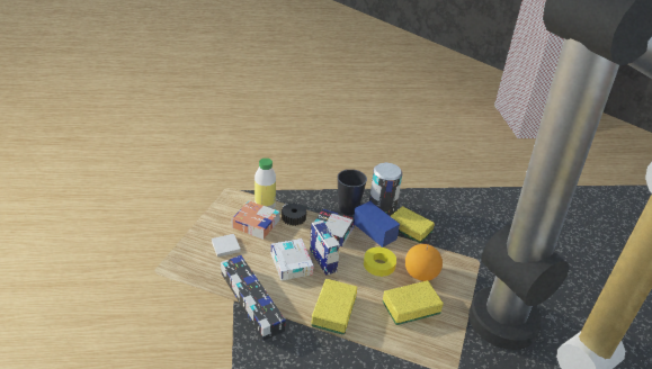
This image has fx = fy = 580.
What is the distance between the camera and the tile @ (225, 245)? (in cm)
124.2 cm
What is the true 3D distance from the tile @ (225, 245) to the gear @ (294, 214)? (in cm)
17.5 cm
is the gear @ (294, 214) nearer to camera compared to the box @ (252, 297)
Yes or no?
no
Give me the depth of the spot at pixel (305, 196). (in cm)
141.2 cm
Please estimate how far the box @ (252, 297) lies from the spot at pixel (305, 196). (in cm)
37.5 cm
